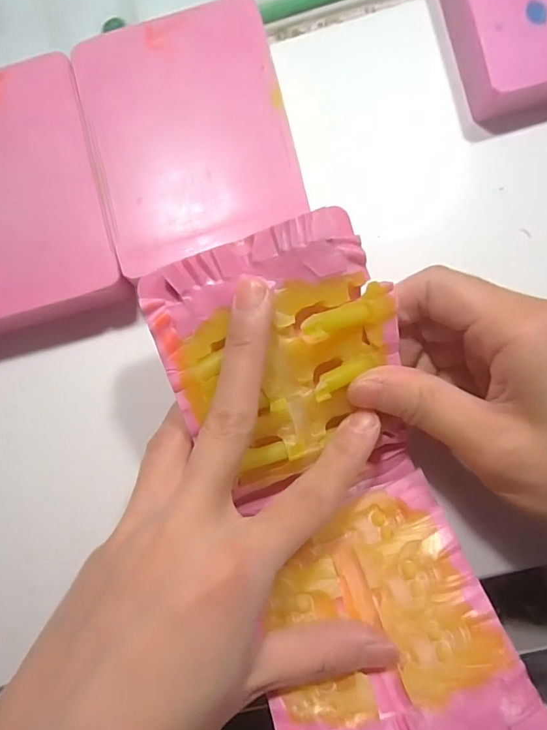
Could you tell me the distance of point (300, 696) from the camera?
15.2cm

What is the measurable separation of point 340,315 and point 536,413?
2.67 inches

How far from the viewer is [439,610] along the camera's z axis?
0.527 feet

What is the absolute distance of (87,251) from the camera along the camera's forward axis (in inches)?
7.72

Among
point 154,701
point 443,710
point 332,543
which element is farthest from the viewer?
point 332,543

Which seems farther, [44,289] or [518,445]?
[44,289]

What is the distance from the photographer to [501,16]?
0.715 ft

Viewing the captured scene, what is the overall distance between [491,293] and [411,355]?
0.042 metres

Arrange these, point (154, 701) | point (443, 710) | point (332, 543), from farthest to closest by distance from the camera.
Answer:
point (332, 543) > point (443, 710) > point (154, 701)

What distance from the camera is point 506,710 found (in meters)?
0.141

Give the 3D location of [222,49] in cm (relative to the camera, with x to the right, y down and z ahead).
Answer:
(-2.1, -12.5, 20.5)

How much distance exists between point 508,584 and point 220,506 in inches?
8.30

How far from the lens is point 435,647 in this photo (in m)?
0.156

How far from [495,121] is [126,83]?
158mm

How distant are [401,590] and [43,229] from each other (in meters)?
0.197

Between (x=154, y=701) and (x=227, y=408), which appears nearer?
(x=154, y=701)

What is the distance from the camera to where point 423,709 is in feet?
0.477

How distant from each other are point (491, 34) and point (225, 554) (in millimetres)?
229

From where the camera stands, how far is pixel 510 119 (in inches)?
9.03

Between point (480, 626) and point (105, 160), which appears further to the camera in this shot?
point (105, 160)

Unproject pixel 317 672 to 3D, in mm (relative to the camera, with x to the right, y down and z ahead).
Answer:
(14, 97, 144)

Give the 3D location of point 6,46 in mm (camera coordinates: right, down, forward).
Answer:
(-121, -143, 222)

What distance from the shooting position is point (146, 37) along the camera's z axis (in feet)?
0.675
